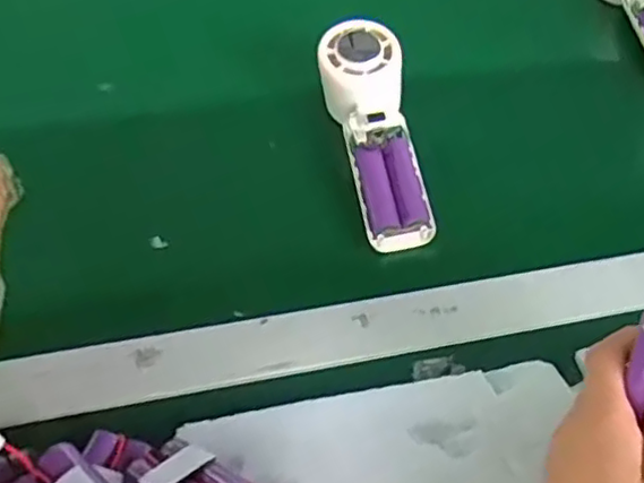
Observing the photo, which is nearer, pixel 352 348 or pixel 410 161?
pixel 352 348

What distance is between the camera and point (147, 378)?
0.423m

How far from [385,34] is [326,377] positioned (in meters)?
0.245

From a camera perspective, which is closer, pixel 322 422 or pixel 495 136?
pixel 322 422

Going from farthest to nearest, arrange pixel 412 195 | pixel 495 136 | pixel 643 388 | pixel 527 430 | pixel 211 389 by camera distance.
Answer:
pixel 495 136 → pixel 412 195 → pixel 211 389 → pixel 527 430 → pixel 643 388

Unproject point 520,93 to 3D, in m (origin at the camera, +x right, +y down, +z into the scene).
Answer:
(0.167, -0.125, 0.584)

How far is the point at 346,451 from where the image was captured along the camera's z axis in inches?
14.58

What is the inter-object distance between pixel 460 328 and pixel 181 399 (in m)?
0.161

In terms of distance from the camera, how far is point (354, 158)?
19.07 inches

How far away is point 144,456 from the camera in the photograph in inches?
15.05

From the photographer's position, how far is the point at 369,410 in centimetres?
38.3

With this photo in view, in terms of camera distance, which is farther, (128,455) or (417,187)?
(417,187)

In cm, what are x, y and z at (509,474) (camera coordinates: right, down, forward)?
(9.7, 12.1, 35.0)

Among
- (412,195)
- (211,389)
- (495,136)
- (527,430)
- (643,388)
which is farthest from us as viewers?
(495,136)

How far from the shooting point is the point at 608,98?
0.547 m

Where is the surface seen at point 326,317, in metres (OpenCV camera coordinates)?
(0.005, 0.046, 0.436)

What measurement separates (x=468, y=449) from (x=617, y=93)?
1.101 ft

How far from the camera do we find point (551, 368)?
378 mm

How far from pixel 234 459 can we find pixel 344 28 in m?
0.297

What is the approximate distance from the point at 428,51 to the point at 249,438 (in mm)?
377

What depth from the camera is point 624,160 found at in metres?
0.528

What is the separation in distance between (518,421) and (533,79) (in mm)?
327

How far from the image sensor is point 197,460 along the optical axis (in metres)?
0.354
